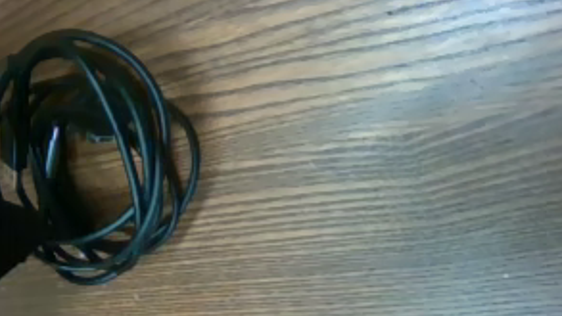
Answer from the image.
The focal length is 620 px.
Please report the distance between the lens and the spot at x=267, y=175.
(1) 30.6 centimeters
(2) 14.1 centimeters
1
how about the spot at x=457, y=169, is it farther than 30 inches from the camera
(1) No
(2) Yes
1
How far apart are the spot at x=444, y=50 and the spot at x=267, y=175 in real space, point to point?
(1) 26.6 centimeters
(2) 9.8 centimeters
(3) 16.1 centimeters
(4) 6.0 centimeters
2
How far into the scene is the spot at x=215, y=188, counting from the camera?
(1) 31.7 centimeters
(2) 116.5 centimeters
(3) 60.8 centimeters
1
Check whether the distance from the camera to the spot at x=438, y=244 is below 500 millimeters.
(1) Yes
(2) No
1
